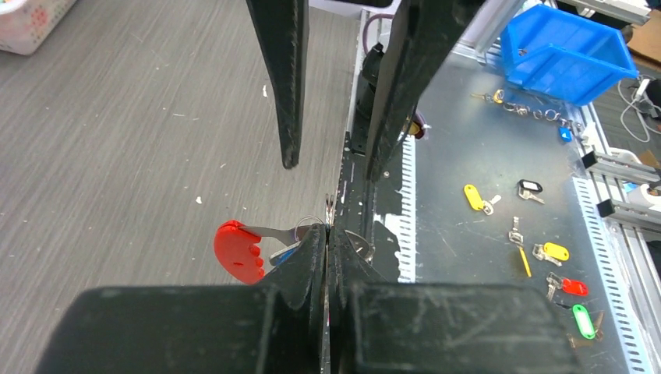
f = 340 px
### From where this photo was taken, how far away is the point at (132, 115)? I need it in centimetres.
It's 50.2cm away.

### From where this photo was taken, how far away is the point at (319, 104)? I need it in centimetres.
Its depth is about 60.1cm.

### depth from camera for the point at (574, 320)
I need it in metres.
It's roughly 0.504m from the lens.

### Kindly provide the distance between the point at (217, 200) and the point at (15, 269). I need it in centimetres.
Straight line: 22.9cm.

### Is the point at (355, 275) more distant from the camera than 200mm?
No.

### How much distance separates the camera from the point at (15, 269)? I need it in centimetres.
Roughly 37.4cm.

